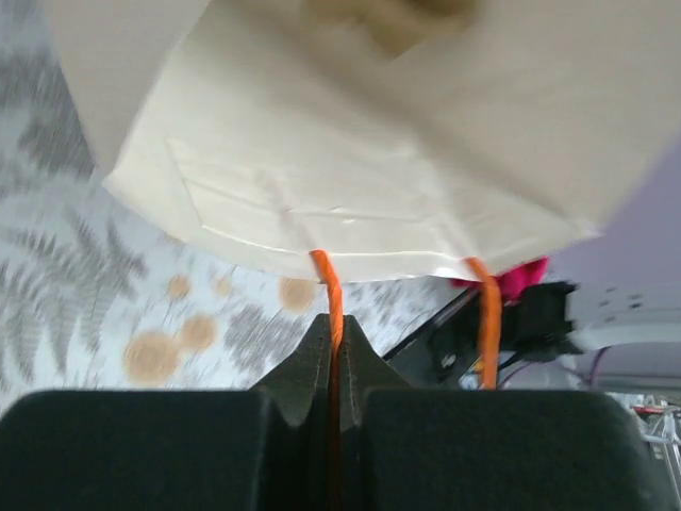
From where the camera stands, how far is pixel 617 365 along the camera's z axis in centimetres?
83.1

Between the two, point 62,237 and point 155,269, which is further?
point 155,269

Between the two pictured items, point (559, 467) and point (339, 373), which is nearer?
point (559, 467)

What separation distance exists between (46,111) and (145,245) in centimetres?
11.1

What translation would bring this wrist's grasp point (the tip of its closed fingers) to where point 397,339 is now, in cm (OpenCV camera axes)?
(6.7, 7.6, 37.9)

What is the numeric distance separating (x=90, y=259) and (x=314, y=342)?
263 mm

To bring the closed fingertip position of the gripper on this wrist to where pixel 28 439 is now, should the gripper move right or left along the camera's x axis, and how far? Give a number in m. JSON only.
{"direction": "left", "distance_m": 0.021}

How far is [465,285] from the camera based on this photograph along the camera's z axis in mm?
635

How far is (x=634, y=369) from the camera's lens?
0.81m

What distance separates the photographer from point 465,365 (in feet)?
1.96

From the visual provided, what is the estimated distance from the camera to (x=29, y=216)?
0.30 meters

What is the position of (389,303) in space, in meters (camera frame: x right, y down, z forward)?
(0.057, 0.056, 0.526)

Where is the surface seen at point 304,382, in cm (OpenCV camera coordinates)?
(-0.7, 2.4, 8.7)

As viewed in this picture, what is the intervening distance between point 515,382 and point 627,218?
13.07 inches

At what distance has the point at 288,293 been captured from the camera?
1.408 ft

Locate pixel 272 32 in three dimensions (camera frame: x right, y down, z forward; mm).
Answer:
(-22, -71, 147)

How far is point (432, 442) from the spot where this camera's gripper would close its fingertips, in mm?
118

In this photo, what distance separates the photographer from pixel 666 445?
118.8 centimetres

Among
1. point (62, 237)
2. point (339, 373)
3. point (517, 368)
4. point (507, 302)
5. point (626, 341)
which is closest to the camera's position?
point (339, 373)

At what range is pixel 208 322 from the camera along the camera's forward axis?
370 mm

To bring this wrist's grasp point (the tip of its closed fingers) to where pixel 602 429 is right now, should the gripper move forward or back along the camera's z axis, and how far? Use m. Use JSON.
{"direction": "back", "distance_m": 0.117}

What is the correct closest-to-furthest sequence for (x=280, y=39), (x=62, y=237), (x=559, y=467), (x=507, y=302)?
(x=559, y=467)
(x=280, y=39)
(x=62, y=237)
(x=507, y=302)

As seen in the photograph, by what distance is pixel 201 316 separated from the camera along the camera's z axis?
367mm

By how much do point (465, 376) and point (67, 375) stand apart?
46.0 centimetres

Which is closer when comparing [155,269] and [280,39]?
[280,39]

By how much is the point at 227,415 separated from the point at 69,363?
320 mm

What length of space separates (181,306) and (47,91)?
0.578 feet
